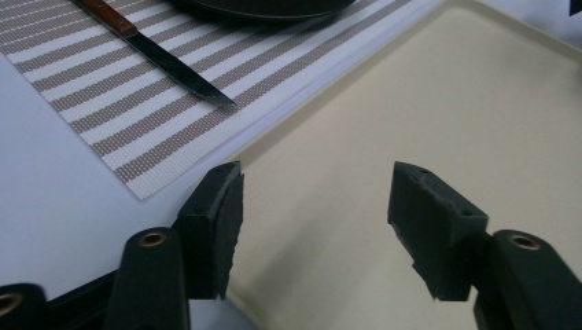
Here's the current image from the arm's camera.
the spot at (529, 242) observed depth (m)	0.065
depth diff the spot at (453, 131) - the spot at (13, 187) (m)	0.065
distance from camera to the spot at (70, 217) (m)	0.146
